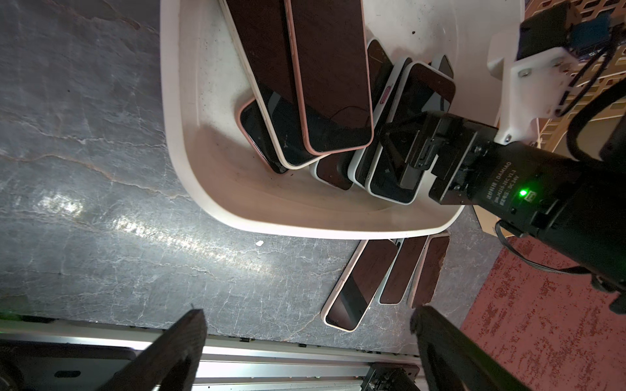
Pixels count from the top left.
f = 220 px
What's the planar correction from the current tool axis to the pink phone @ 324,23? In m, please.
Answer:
right by 0.012, then up by 0.125
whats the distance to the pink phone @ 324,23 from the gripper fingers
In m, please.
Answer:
0.207
